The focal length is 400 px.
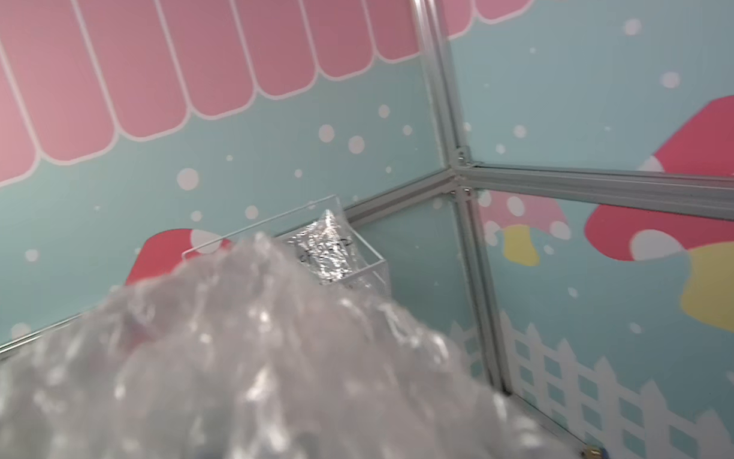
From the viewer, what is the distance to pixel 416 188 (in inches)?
28.11

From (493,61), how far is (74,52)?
59.8 centimetres

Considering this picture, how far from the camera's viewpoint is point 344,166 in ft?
2.19

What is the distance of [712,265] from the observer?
50.4 centimetres

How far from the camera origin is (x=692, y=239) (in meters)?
0.51

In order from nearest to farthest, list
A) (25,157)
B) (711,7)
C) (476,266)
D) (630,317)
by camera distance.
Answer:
(711,7), (25,157), (630,317), (476,266)

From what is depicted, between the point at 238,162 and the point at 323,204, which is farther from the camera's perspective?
the point at 323,204

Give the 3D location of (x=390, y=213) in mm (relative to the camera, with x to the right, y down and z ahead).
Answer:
(34, -29, 705)

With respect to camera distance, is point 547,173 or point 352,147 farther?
point 352,147

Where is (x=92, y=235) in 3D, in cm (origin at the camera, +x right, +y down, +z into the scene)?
(-39.1, 0.8, 51.3)

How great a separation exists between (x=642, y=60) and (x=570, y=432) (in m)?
0.57

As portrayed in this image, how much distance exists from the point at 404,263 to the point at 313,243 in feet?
0.71

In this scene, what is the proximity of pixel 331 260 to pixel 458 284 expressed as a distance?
330 mm

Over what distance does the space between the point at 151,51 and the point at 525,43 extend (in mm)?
517

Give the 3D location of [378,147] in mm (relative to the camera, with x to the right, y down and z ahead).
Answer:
(14, -132, 690)

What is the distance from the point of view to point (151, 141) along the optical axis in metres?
0.53

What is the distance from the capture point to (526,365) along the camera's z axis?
820 millimetres

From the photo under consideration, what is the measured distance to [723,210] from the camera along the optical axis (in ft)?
1.50

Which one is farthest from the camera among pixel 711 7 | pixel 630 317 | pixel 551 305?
pixel 551 305

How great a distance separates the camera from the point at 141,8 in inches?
19.67

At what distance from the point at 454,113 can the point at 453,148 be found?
56mm

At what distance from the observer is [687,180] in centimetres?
47.1
